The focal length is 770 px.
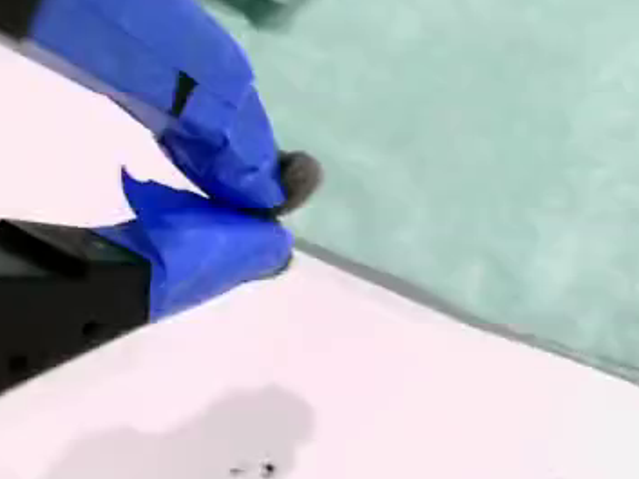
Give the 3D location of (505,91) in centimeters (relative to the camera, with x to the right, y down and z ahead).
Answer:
(5.3, -4.7, 21.7)

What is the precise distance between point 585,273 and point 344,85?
0.092m

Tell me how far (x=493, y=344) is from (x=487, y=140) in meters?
0.064

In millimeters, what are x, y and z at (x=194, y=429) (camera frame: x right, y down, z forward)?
(-29, 51, 193)

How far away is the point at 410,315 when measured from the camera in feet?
0.639

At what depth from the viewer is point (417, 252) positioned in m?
0.202

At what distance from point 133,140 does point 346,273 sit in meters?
0.081

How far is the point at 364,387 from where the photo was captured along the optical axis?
18.9 cm

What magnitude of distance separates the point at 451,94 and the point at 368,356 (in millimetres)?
87

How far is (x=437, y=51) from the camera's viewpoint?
0.745ft

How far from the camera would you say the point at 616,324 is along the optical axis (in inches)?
7.13

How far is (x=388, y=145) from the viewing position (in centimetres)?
21.8

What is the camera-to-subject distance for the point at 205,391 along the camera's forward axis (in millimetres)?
197

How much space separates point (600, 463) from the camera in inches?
6.65

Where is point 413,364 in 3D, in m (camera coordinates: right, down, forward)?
(0.023, 0.034, 0.189)

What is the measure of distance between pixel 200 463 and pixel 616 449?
97 millimetres

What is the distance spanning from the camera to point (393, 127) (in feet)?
0.723
